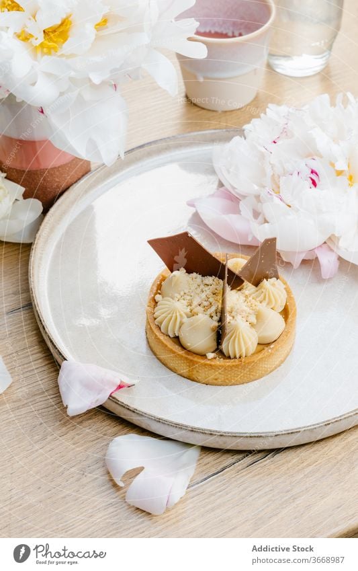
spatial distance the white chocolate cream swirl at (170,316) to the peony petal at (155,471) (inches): 3.4
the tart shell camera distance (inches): 22.4
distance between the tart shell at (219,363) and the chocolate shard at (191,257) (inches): 2.6
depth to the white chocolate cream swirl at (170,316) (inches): 22.9
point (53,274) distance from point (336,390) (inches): 7.2
